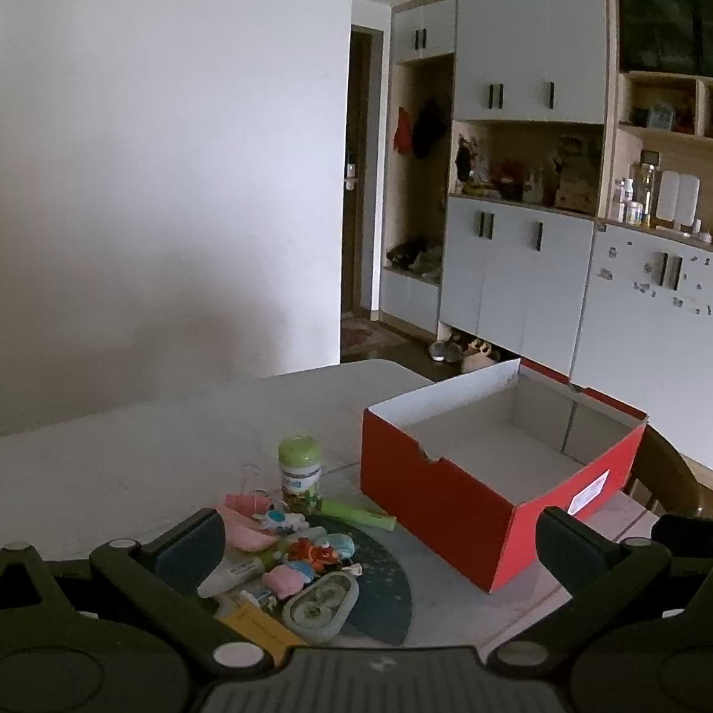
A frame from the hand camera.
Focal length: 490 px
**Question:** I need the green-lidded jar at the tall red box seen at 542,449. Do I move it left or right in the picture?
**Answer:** right

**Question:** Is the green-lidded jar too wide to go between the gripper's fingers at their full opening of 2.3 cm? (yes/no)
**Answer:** Yes

